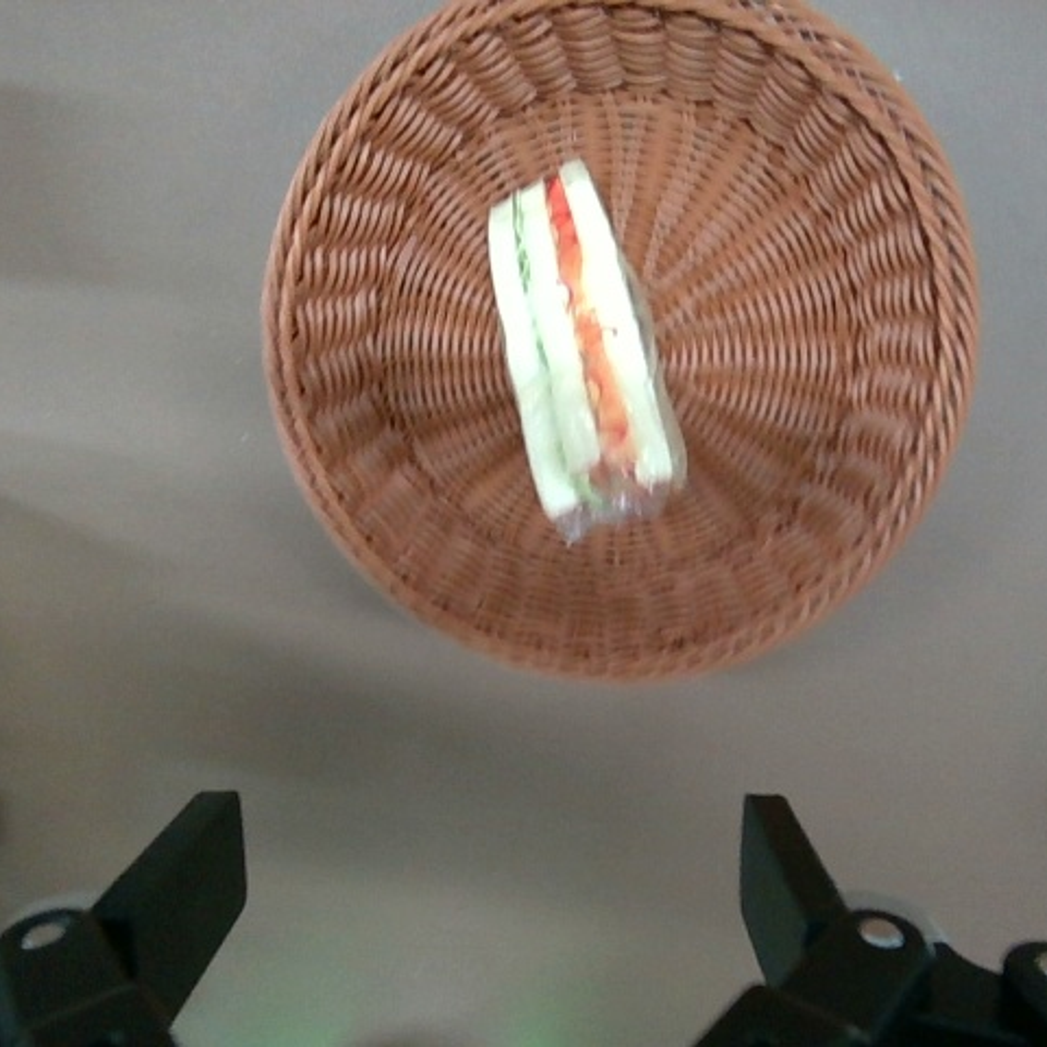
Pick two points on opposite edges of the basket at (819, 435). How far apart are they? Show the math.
Physical size ~ 28.9 cm
Edges: (265, 340), (973, 340)
Size in the image = 973 - 265 = 708 px
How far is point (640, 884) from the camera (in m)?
0.505
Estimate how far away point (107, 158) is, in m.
0.389
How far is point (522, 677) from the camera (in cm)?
46.4
